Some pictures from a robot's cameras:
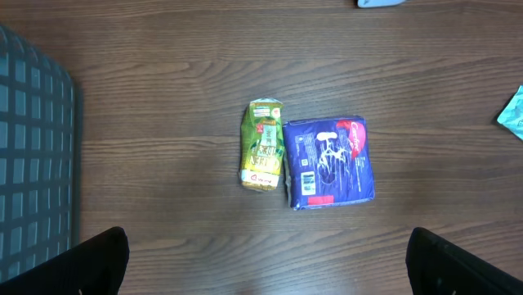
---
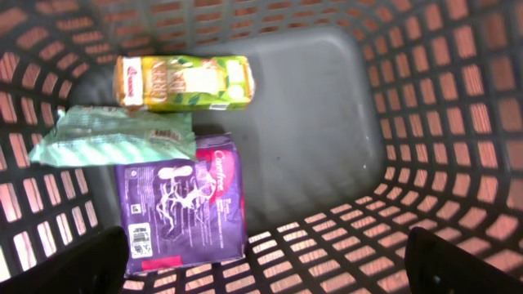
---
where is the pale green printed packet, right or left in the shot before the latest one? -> Right.
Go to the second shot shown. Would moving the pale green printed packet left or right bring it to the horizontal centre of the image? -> Right.
